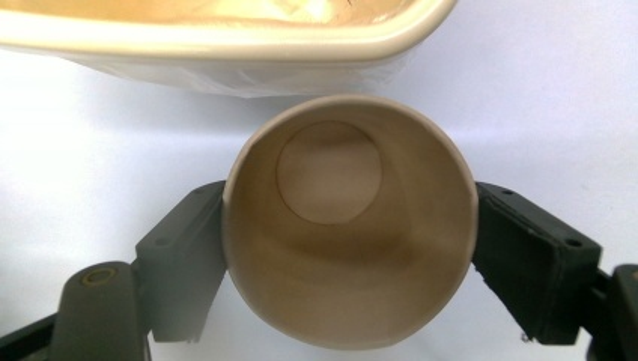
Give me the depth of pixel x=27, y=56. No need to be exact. roughly 22 cm
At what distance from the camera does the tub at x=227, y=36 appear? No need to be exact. roughly 9 cm
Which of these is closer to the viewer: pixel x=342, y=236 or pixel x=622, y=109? pixel x=342, y=236
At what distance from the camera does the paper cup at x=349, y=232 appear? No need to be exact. roughly 17 cm
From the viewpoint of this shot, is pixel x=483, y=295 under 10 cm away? no
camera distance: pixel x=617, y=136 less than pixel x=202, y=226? no
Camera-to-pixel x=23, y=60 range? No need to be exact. roughly 22 cm
